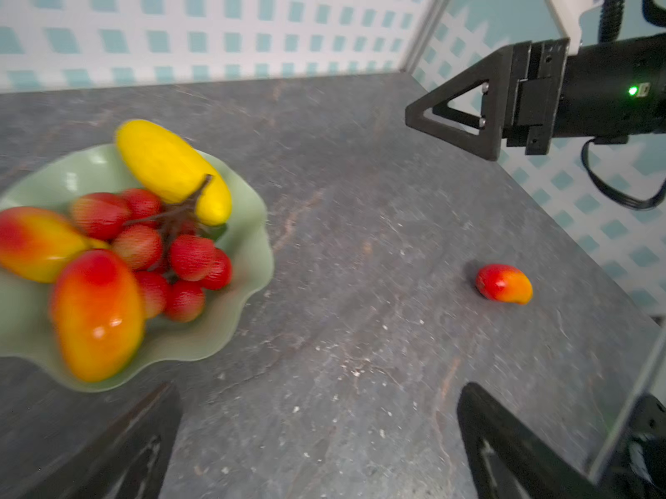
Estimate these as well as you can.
Suppose the lens is sharp at the distance of the red-and-yellow mango-shaped fruit at x=95, y=304. Is the yellow fruit at x=164, y=161 blurry from being behind the focus or in front of the focus?
(A) behind the focus (B) in front of the focus
A
Judging sizes from this photo as if everything were the same distance away, would you overestimate or underestimate the size of the red-and-yellow mango-shaped fruit at x=95, y=304 relative to the yellow fruit at x=164, y=161?
(A) overestimate (B) underestimate
A
